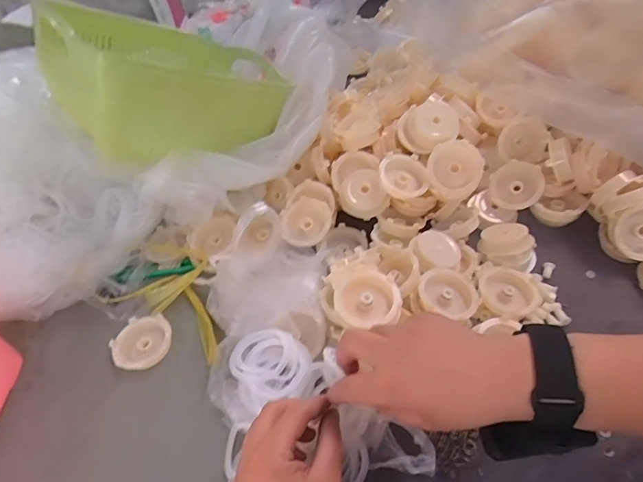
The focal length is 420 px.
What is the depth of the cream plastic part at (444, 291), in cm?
40.7
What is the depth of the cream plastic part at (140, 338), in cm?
44.1
